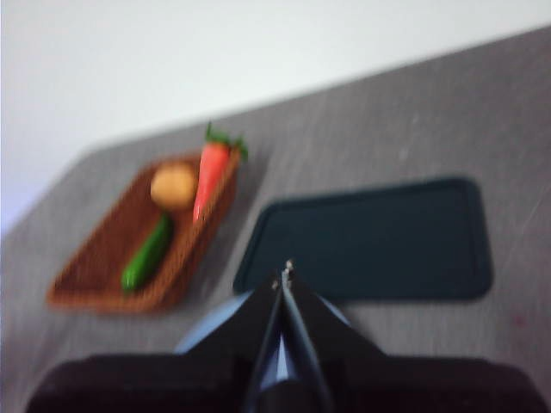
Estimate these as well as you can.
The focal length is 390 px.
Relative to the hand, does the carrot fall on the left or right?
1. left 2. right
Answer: 1
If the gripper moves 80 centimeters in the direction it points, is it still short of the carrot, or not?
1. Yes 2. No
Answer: 2
